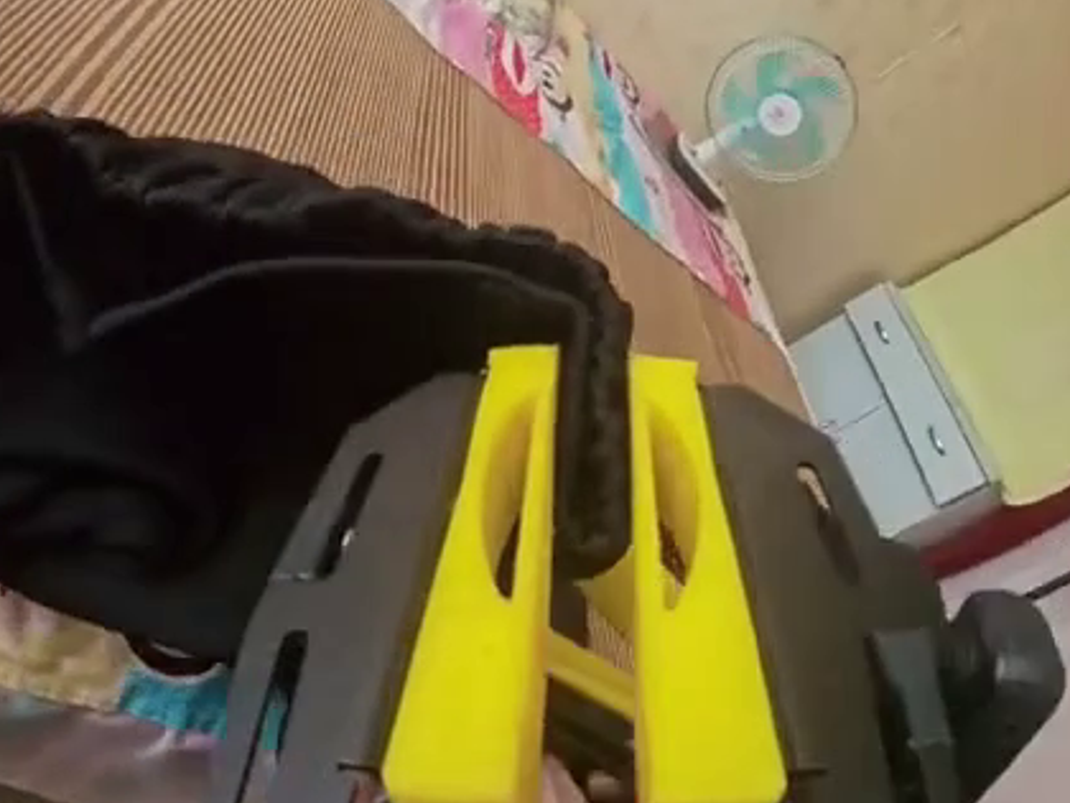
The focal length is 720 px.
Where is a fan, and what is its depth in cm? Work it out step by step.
Position in the image: (775, 108)
Edge pixels: (733, 53), (785, 181)
Apparent span = √((785 - 733)² + (181 - 53)²) = 138 px
Real span ≈ 36.3 cm
Depth = focal length × real span / apparent span = 720 × 36.3 / 138 = 189.4 cm
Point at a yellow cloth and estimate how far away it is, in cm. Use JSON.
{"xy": [1066, 337], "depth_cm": 230.8}
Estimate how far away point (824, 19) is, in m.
1.889
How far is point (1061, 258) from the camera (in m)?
2.426
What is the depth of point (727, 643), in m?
0.075
